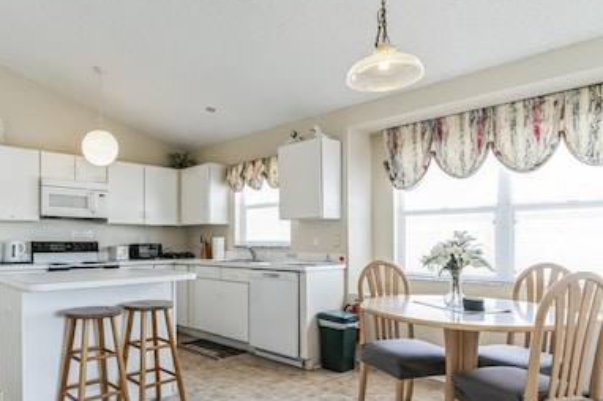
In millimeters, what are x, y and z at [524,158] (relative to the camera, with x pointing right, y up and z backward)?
(1607, 288, -3718)

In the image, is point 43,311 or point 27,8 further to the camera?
point 27,8

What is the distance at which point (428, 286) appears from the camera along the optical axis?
13.9 ft

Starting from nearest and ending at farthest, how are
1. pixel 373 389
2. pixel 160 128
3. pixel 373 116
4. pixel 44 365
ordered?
pixel 44 365 → pixel 373 389 → pixel 373 116 → pixel 160 128

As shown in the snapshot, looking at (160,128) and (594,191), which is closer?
(594,191)

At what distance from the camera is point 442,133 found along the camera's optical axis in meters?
4.17

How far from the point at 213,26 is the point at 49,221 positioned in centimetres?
288

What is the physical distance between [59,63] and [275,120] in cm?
227

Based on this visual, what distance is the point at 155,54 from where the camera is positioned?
3950 mm

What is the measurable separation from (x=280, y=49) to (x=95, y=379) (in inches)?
110

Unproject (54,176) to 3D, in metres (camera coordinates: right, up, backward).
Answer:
(-2.63, 0.27, -4.47)

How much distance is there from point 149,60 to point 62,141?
166 centimetres

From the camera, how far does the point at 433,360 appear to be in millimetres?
2644

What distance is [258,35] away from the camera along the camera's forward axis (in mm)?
3552

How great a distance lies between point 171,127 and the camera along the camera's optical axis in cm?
542

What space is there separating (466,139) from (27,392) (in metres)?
3.71

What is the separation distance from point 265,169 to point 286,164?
570 millimetres

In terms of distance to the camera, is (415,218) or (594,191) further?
(415,218)

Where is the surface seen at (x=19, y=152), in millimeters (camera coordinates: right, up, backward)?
(-2849, 494, -4209)

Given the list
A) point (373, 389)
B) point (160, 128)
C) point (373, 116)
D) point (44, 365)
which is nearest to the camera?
point (44, 365)

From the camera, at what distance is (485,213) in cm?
404

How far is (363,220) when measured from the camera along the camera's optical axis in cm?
453

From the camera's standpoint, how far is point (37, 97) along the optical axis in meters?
4.69
